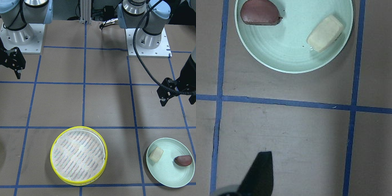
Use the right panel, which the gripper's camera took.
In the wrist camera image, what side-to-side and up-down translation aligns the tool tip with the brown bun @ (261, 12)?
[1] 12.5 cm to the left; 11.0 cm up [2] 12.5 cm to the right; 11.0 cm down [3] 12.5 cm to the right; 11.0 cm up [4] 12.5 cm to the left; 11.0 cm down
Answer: 1
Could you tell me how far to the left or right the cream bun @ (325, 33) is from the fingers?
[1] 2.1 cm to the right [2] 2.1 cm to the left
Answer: 2
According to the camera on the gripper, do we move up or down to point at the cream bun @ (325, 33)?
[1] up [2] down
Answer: 1
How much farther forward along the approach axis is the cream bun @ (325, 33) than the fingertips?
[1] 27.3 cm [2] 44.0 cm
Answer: 1
